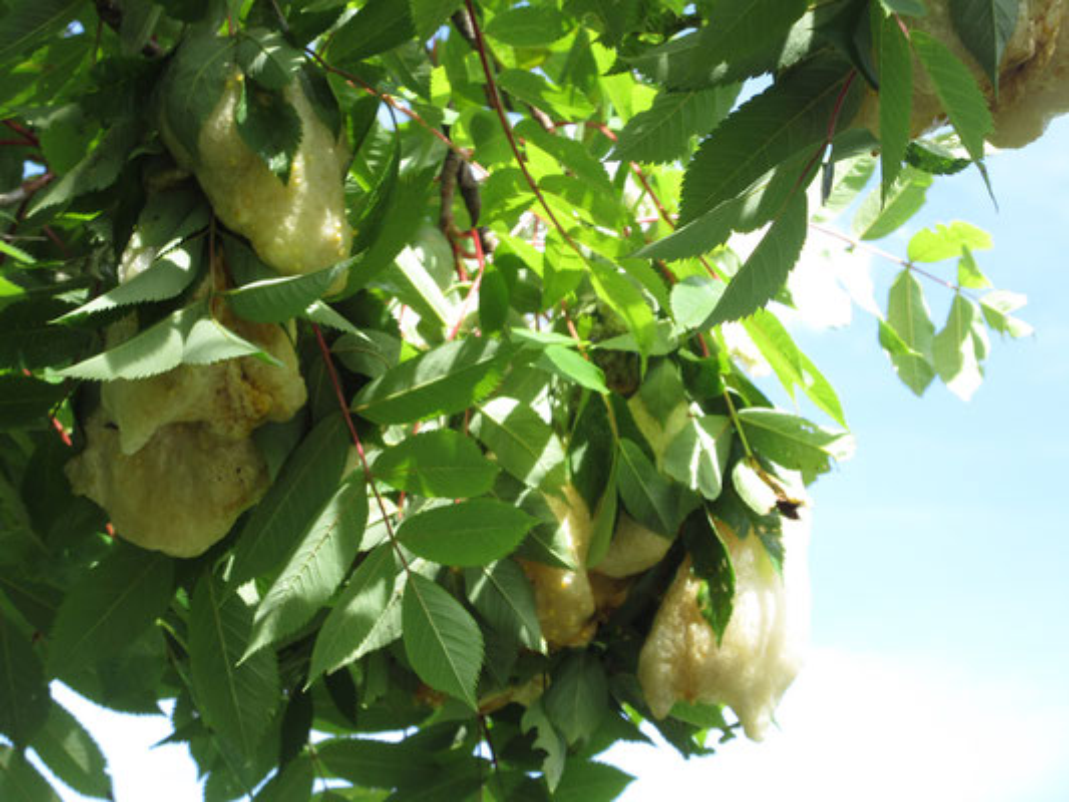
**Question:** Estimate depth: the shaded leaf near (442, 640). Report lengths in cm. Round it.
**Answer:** 83

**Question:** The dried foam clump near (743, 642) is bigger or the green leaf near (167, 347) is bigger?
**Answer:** dried foam clump

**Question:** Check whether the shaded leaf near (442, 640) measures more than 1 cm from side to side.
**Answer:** Yes

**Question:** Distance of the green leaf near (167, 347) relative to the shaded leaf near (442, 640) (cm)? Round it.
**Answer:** 18

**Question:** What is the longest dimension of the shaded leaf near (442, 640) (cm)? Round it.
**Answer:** 6

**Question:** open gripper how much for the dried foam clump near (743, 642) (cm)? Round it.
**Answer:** 8

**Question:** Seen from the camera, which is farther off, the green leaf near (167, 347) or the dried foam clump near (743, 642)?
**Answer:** dried foam clump

